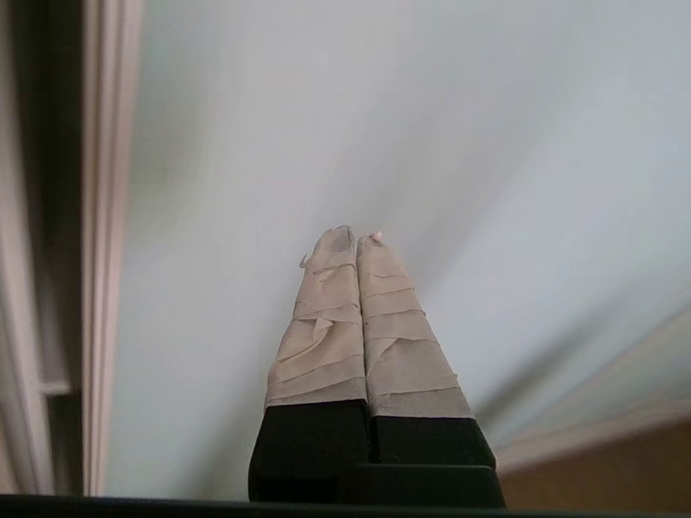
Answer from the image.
Which one's further back, the door panel at (349,108) or the surface at (147,75)?

door panel at (349,108)

please estimate depth for the surface at (490,24)
[centimeters] Just the number.

26

What's the camera depth reading for the surface at (671,164)? [centimeters] Just the number.

44

depth of the surface at (122,217)
[centimeters] Just the number.

24

How much distance separates the camera from the surface at (81,159)? [centimeters] Just the number.

21

The surface at (490,24) is how far from the door panel at (349,108)? [centimeters] Just the number.

9

Report the point-to-point distance between the surface at (81,159) and the surface at (147,75). [centimeters] Just the number.

5

